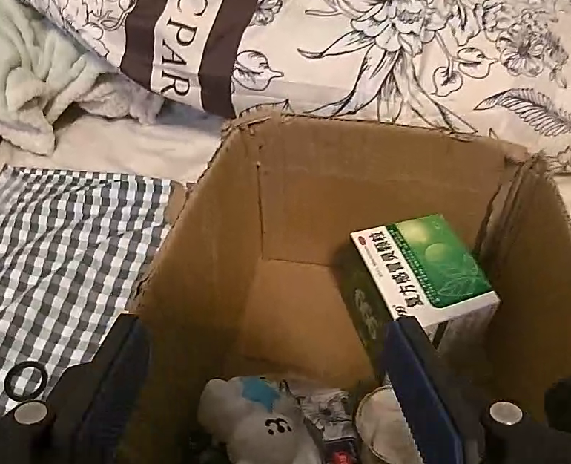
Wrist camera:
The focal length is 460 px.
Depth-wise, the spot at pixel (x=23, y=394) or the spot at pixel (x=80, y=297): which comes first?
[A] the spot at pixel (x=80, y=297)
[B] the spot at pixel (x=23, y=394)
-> B
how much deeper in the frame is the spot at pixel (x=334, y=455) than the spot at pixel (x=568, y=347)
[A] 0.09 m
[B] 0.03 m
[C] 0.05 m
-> C
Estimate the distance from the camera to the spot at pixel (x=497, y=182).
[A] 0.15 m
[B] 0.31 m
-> B
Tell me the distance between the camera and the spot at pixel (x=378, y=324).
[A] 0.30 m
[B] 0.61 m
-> A
